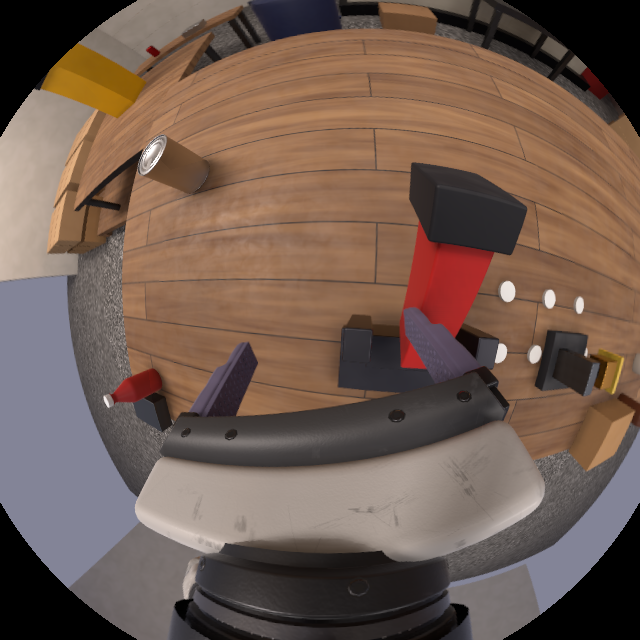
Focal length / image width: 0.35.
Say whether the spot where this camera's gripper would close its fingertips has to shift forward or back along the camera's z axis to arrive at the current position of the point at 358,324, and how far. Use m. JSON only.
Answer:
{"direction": "forward", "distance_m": 0.043}

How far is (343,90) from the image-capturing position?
11.22 inches

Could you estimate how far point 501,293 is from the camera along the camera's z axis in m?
0.287

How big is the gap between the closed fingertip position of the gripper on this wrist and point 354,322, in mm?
61

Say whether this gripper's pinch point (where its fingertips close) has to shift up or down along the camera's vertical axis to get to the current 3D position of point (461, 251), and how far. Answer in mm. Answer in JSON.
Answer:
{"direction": "up", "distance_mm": 49}

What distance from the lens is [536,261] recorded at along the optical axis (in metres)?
0.264

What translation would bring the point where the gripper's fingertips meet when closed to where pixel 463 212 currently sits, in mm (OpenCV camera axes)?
(60, -61, -75)

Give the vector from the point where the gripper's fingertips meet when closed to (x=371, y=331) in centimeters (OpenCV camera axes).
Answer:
(3.7, -0.3, 2.4)

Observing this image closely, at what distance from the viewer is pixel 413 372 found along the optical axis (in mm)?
320

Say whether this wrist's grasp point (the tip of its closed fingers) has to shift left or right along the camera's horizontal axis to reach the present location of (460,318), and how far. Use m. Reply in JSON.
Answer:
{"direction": "right", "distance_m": 0.093}

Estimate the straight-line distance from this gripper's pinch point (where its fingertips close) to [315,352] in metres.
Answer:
0.233

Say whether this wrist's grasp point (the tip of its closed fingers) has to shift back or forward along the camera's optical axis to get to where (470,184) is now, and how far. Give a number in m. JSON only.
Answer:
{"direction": "back", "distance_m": 0.075}

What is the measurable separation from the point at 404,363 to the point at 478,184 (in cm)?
15.3

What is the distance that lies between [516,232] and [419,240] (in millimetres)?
74

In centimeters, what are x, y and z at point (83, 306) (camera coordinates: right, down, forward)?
(-365.9, -20.9, 201.9)

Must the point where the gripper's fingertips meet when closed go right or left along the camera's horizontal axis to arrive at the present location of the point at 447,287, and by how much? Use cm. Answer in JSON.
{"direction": "right", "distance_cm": 7.2}

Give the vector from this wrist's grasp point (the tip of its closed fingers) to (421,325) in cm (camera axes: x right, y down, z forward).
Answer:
(5.3, -1.0, -3.5)

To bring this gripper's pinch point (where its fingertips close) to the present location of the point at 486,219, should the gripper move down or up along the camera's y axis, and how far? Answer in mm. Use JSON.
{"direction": "up", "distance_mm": 60}

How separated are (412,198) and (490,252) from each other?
0.062m

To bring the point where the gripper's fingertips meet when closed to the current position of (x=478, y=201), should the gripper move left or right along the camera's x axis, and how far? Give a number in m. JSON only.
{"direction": "right", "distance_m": 0.066}
